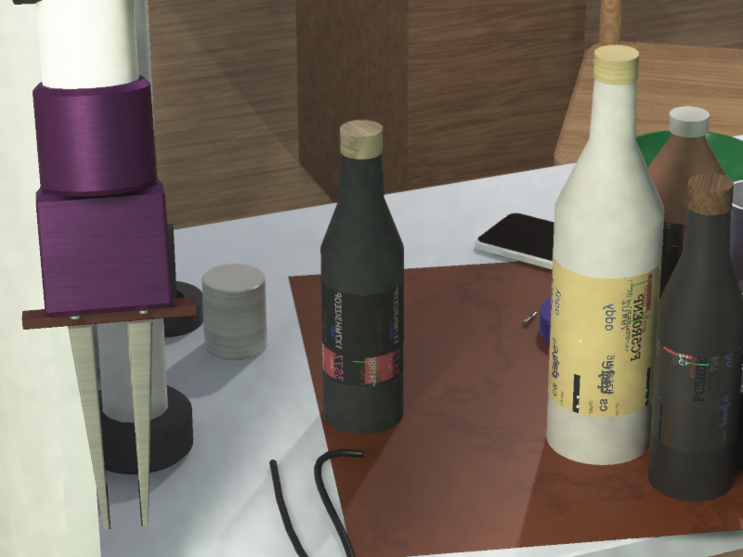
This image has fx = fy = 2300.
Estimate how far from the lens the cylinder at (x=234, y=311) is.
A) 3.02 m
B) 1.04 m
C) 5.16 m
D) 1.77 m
D
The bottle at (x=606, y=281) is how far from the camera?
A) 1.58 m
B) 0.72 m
A
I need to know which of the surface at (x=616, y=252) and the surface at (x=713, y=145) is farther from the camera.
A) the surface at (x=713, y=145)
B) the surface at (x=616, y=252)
A
